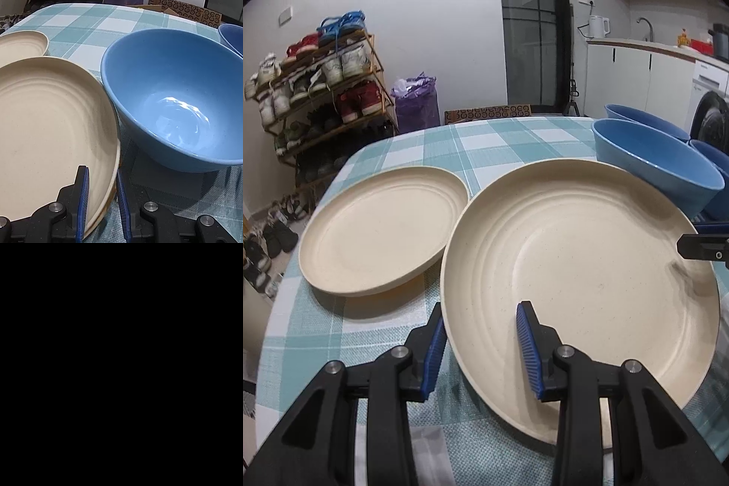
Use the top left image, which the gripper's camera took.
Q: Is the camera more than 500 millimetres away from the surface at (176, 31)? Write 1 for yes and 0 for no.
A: 0
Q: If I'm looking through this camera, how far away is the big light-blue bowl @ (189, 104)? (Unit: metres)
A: 0.221
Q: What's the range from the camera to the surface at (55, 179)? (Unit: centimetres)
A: 14.1
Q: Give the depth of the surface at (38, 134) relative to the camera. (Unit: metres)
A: 0.162
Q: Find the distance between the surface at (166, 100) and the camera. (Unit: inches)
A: 8.8
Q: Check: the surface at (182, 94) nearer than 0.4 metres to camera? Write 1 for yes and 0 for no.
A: 1
